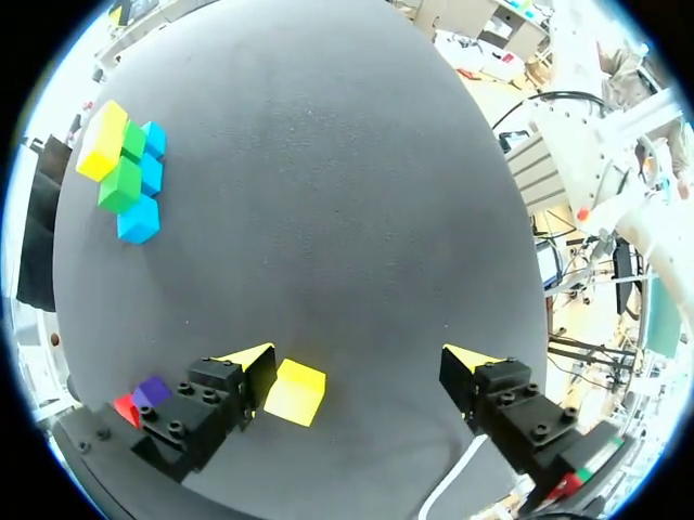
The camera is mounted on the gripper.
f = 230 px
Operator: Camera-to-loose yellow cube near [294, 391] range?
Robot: About 0.114 metres from the camera.
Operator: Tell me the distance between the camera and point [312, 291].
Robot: Its depth is about 0.150 metres.
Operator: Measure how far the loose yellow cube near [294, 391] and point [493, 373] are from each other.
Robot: My estimate is 0.105 metres.
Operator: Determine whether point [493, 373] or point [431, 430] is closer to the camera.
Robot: Closer: point [493, 373]
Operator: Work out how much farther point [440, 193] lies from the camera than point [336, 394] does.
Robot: Something like 0.023 metres.
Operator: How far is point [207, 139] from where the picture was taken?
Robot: I'd estimate 0.149 metres.
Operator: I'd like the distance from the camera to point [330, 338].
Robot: That's 0.149 metres.
